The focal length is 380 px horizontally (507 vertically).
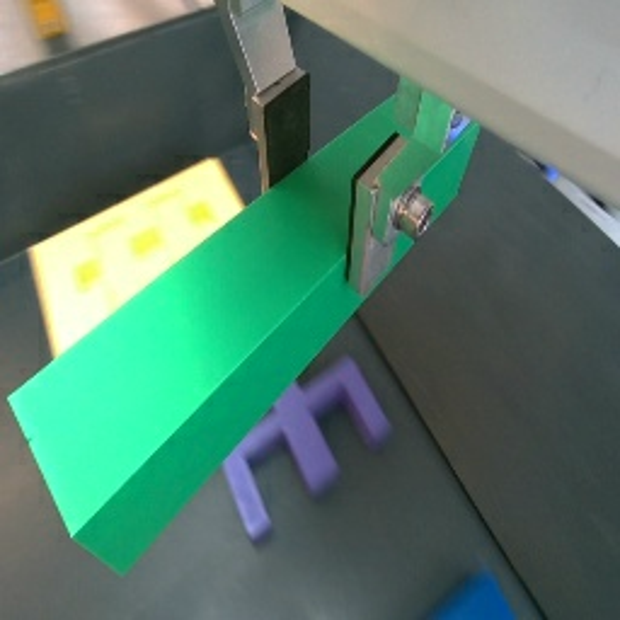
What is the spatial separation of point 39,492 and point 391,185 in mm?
412

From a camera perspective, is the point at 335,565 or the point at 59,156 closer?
the point at 335,565

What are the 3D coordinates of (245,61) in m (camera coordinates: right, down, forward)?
(-0.020, -0.065, 0.131)

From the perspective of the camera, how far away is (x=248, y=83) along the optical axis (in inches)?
5.47

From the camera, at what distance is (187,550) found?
0.35m

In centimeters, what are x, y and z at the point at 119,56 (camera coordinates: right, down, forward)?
(-22.2, -23.0, 45.3)

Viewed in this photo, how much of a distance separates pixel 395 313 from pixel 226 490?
0.756 feet

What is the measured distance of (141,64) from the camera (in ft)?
1.53

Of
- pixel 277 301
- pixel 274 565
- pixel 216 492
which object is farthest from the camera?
pixel 216 492

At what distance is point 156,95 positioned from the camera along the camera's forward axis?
1.616 ft

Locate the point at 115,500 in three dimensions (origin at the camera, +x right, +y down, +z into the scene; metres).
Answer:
(-0.050, 0.038, 0.100)

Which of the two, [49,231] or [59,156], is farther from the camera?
[49,231]

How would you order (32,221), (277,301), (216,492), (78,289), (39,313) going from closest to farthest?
(277,301) < (216,492) < (78,289) < (39,313) < (32,221)

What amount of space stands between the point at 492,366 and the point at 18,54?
57.7cm

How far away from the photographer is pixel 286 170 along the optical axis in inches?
6.50

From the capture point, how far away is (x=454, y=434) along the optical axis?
1.259 feet

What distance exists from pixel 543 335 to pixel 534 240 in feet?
0.21

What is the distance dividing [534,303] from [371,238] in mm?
283

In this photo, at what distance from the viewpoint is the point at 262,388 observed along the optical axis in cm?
13.7

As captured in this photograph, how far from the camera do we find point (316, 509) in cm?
37.0

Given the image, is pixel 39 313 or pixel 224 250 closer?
pixel 224 250

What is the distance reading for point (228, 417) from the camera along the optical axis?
5.04 inches

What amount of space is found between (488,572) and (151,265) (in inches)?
15.78
